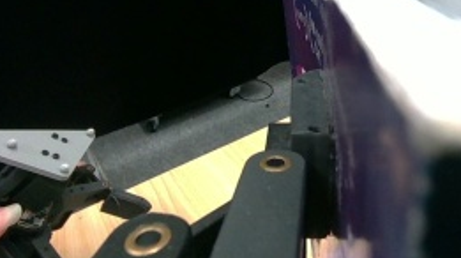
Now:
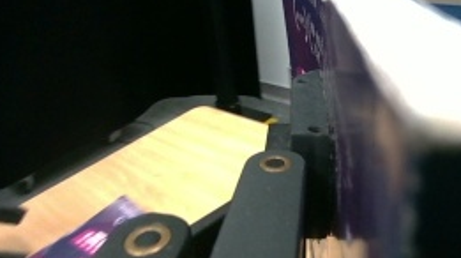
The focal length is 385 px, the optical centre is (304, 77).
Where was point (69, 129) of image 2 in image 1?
[196, 78]
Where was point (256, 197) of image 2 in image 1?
on the gripper
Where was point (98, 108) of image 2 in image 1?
[224, 61]
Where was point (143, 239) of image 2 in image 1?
on the gripper
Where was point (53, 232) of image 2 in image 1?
hidden
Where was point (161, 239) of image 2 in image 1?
on the gripper
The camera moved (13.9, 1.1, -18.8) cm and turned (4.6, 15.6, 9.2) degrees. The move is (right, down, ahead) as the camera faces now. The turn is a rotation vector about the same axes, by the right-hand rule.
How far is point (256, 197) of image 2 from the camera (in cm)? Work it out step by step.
Match in image 1: it moves with the camera, so can't triangulate
Depth: about 6.8 cm
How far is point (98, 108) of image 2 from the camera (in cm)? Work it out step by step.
Match in image 1: (224, 61)
Lens distortion: small
With the camera's turn undone = (224, 61) rotated by (-4.6, -15.6, -9.2) degrees = (106, 115)
Shift in x = 106 - 98 = 8 px, too small to triangulate
Depth: about 165.6 cm
